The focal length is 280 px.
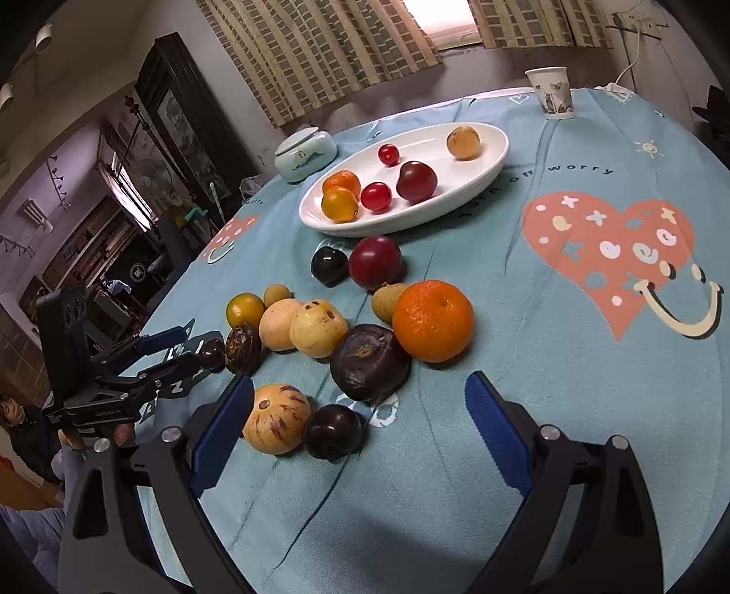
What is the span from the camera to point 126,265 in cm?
305.4

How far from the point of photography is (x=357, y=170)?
38.0 centimetres

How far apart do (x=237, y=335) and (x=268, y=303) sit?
1.88 inches

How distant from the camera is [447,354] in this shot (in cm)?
13.5

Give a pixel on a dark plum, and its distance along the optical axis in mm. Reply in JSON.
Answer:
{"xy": [333, 431], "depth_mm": 127}

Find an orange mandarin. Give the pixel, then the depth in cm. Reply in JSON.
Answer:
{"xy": [432, 320], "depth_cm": 13.4}

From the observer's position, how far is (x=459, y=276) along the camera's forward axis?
0.18m

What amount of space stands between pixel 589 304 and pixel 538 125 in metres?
0.32

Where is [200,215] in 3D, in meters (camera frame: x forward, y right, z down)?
(1.641, -1.101, -0.566)

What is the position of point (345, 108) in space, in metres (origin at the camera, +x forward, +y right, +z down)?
(1.072, -0.075, -0.871)

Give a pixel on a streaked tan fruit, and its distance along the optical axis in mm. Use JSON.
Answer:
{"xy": [277, 419], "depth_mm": 135}

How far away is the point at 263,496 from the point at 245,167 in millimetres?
1778

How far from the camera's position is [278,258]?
1.061ft

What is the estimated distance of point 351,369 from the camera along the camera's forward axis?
0.15 meters

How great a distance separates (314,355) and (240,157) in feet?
5.82

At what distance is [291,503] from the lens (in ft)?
0.41

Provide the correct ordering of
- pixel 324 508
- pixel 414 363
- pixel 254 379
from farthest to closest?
pixel 254 379, pixel 414 363, pixel 324 508

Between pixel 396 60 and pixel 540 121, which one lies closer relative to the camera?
pixel 540 121

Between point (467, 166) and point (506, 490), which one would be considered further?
point (467, 166)

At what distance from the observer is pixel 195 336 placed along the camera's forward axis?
293 millimetres
